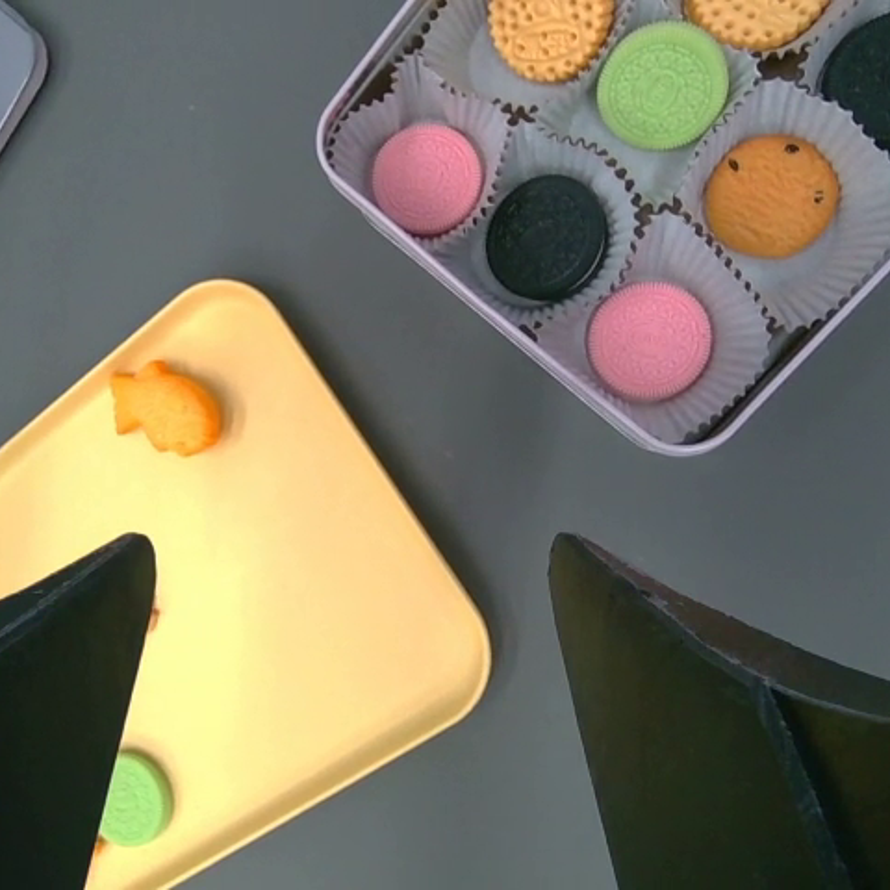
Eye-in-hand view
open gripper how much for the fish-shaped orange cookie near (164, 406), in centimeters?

3.4 centimeters

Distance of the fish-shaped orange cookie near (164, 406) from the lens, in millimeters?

326 millimeters

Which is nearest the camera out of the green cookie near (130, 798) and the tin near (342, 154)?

the tin

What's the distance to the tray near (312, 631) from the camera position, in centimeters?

32.4 centimeters

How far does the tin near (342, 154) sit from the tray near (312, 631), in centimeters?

20.0 centimeters

